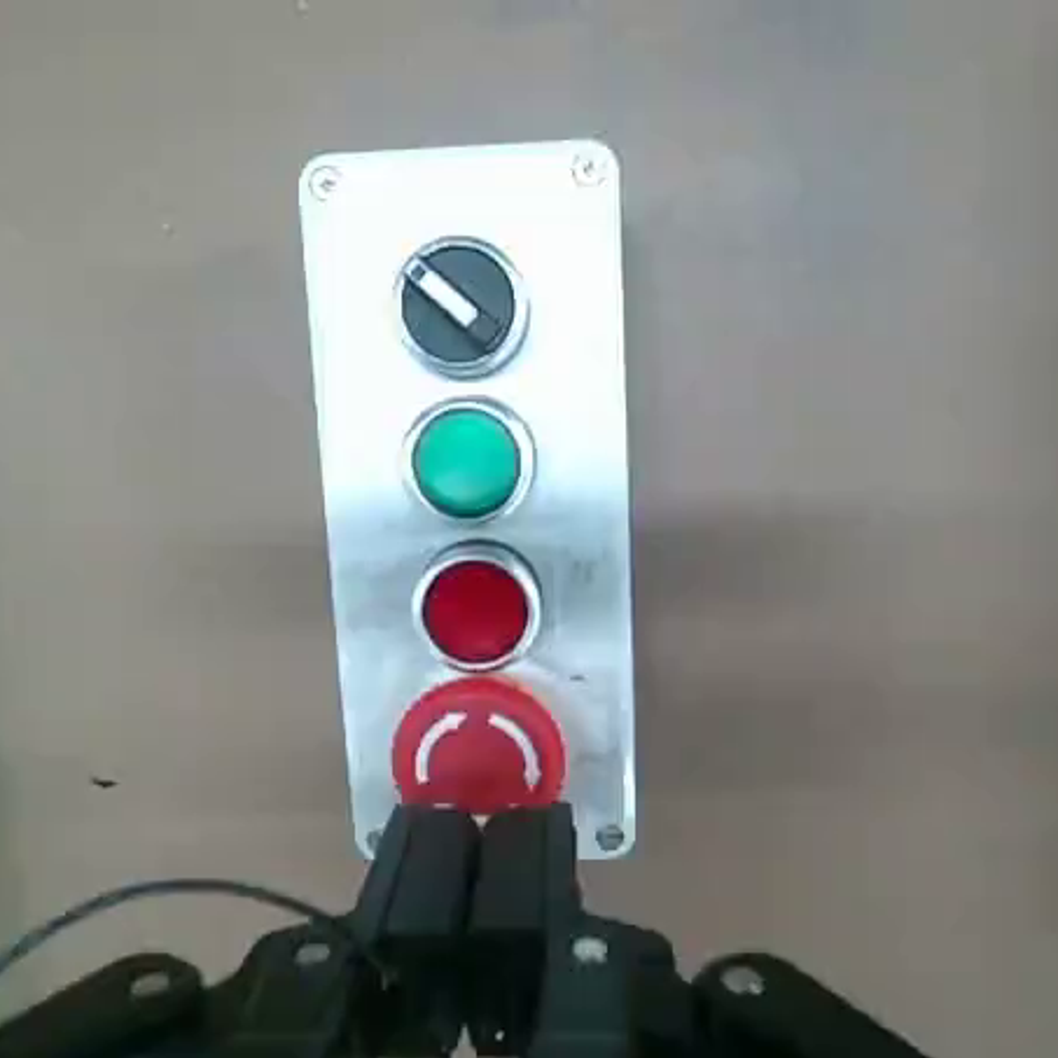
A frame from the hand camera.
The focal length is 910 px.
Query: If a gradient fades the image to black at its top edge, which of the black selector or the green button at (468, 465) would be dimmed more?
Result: The black selector
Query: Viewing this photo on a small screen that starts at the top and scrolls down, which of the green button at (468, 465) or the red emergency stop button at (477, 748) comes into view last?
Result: The red emergency stop button
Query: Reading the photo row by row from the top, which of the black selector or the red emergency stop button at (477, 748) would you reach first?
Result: The black selector
